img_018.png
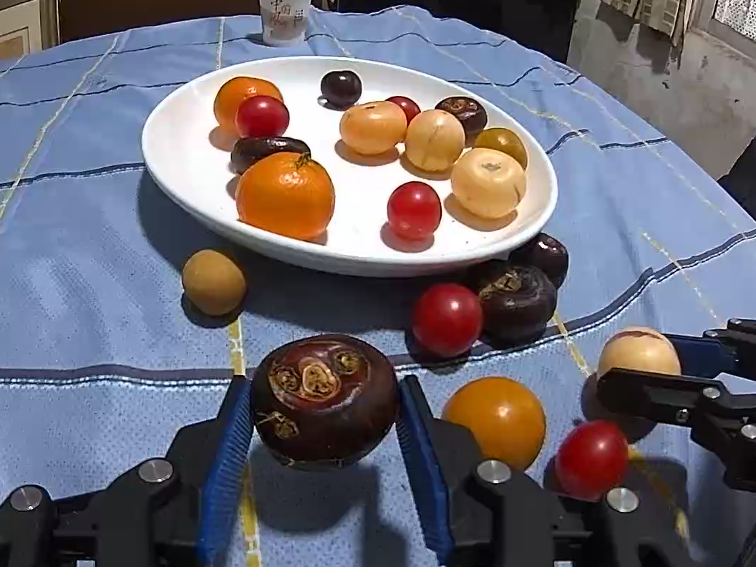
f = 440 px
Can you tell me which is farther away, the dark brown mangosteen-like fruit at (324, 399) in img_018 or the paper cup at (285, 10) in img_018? the paper cup
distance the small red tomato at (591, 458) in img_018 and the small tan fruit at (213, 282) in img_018 0.160 meters
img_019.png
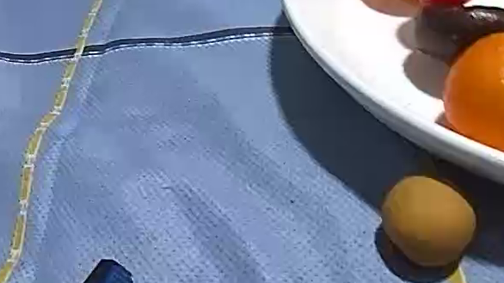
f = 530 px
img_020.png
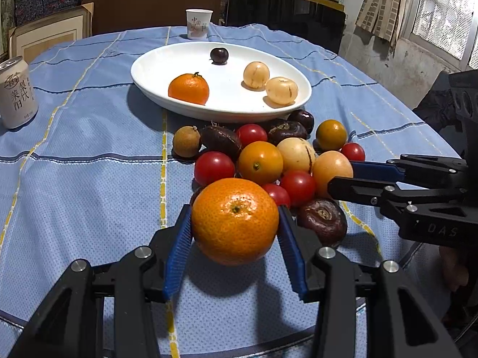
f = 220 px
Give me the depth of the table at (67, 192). 0.148 meters
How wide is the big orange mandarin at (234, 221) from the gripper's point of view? 0.043 meters
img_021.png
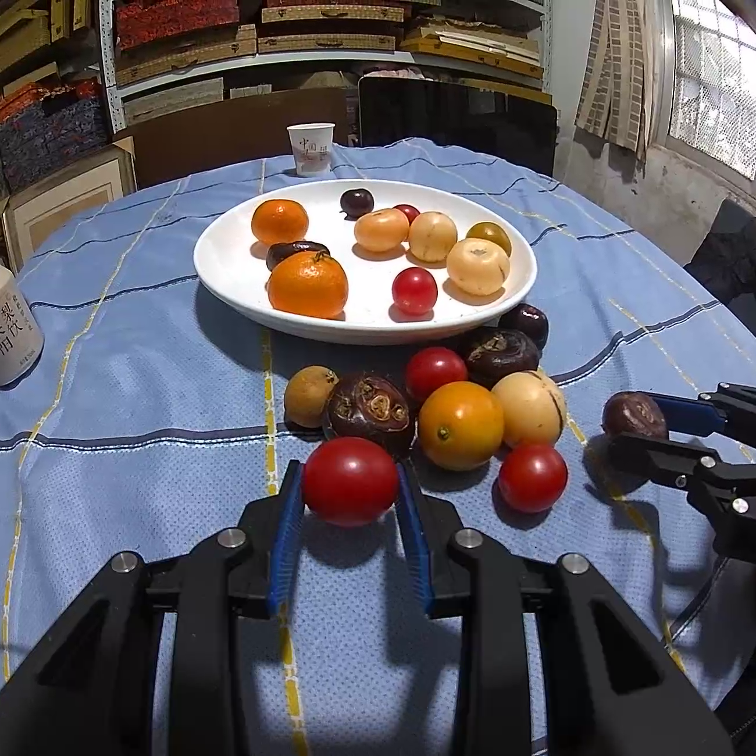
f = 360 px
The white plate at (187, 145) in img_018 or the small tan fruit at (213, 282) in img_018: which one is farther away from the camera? the white plate
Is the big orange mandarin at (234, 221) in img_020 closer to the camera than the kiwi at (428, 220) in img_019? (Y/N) Y
